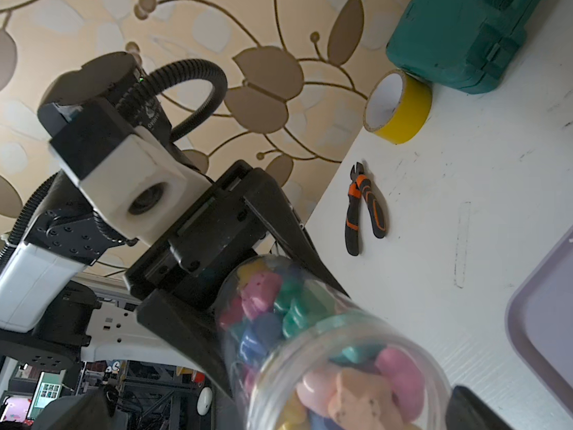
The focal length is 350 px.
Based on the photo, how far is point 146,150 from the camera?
153 millimetres

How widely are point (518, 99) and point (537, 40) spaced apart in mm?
59

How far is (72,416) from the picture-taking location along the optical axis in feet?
0.264

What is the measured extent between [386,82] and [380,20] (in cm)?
15.9

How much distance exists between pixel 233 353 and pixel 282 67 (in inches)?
22.20

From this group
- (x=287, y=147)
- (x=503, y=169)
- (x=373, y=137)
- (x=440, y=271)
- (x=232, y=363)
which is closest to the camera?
(x=232, y=363)

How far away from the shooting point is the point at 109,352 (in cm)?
45.5

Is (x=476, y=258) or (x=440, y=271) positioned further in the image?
(x=440, y=271)

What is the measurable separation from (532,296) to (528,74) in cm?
21.1

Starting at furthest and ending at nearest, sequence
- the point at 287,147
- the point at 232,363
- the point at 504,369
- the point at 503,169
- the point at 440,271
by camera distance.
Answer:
1. the point at 287,147
2. the point at 440,271
3. the point at 503,169
4. the point at 504,369
5. the point at 232,363

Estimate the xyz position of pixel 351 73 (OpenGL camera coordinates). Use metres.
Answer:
(0.118, 0.245, -0.649)

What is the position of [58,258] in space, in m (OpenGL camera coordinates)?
(-0.220, -0.039, -0.321)

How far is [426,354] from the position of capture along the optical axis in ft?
0.360

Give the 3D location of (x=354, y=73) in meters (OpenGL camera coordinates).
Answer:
(0.123, 0.245, -0.650)

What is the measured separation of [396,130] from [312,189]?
298 mm

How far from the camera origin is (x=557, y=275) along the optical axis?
295mm

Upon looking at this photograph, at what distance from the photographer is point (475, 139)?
15.94 inches

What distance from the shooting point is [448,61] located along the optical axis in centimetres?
39.6

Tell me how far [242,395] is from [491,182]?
0.349 m

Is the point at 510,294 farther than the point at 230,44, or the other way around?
the point at 230,44

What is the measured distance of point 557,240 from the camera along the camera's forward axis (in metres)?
0.305

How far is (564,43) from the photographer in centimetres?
34.2

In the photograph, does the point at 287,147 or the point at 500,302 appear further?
the point at 287,147
